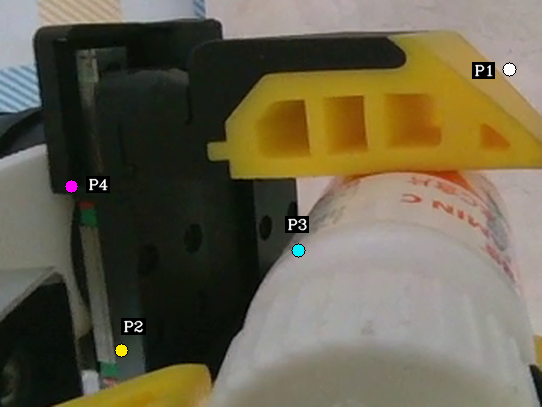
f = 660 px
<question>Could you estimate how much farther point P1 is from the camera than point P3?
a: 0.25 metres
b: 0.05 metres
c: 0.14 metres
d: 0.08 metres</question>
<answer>a</answer>
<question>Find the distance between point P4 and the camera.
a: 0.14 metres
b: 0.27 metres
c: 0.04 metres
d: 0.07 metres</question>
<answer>a</answer>
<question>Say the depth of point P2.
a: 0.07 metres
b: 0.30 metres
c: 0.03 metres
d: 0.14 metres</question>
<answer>d</answer>
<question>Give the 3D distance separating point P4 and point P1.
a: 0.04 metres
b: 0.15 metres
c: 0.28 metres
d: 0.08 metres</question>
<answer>c</answer>
